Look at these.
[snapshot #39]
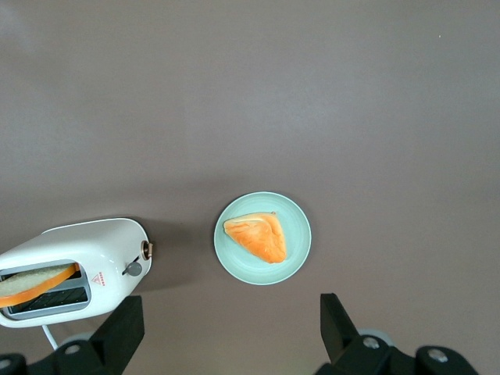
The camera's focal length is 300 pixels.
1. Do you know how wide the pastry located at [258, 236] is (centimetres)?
9.8
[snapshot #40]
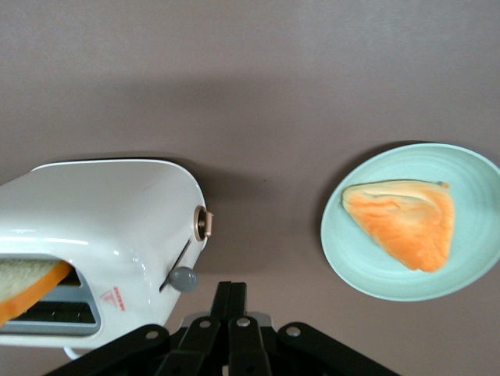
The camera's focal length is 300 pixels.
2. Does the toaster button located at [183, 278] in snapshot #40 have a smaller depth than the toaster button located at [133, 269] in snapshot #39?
yes
